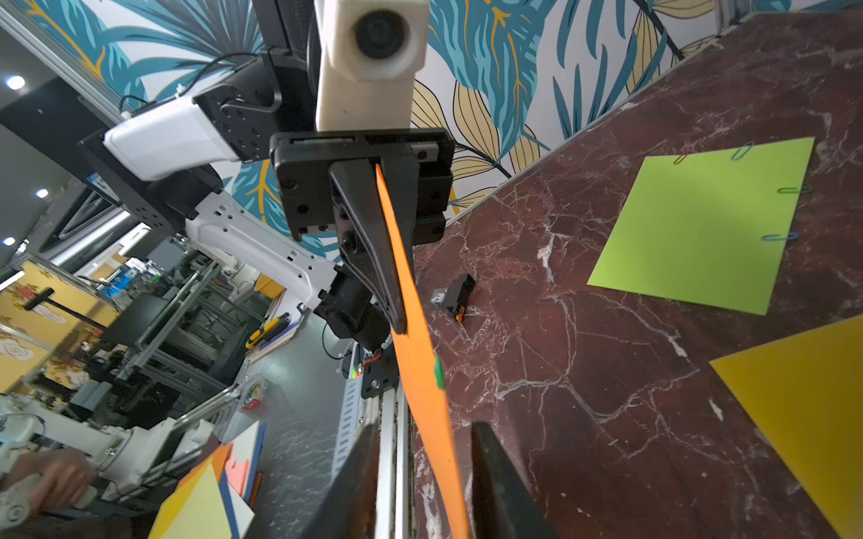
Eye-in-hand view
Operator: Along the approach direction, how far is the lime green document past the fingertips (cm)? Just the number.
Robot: 23.6
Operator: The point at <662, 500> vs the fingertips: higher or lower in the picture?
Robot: lower
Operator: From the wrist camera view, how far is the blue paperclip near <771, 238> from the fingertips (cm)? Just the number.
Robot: 38.3
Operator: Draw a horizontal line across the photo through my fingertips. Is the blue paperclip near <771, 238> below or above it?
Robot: above
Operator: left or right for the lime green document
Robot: right
